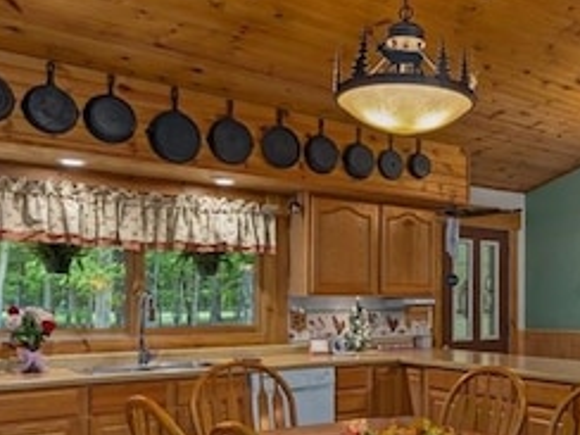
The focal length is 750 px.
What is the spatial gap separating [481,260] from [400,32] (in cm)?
465

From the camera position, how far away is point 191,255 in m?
5.15

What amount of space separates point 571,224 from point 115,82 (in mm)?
4025

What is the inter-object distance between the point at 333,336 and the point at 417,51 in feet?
11.1

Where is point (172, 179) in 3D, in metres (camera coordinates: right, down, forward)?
(-0.67, -0.21, 4.96)

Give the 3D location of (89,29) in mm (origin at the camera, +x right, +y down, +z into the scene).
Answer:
(-908, -882, 4088)

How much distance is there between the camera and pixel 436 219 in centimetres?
576

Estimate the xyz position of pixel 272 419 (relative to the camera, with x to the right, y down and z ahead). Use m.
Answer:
(-0.08, 1.06, 3.96)

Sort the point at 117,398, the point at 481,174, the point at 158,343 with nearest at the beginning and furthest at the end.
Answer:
the point at 117,398 → the point at 158,343 → the point at 481,174

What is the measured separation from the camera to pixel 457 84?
96.9 inches

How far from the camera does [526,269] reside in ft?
22.6

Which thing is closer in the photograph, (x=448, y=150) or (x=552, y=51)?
(x=552, y=51)

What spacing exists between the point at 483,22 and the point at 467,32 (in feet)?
0.41

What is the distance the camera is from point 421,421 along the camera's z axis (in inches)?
92.0

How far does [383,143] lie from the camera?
5406 mm

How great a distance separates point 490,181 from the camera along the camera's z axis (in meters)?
6.61

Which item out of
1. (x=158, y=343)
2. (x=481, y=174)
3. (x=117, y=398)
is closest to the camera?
(x=117, y=398)

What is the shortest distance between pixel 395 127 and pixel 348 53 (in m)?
1.99

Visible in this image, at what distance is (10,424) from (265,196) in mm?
2185

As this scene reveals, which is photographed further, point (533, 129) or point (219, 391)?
point (533, 129)

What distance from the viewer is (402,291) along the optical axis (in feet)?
18.0

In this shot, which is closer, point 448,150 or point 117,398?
point 117,398

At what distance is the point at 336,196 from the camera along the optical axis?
525 cm
